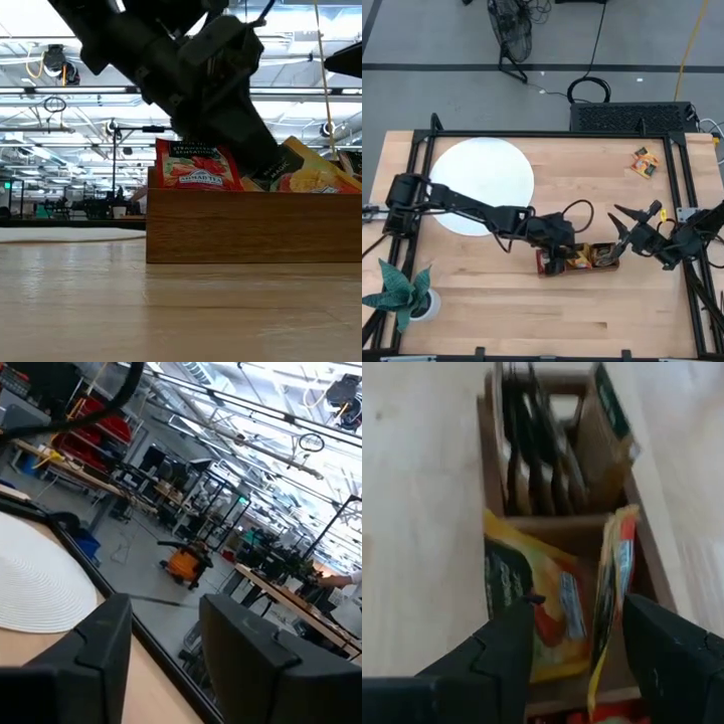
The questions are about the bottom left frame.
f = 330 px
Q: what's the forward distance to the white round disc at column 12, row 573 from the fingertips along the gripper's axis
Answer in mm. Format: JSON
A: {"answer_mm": 357}
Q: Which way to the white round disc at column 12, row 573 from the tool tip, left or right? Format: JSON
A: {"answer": "left"}
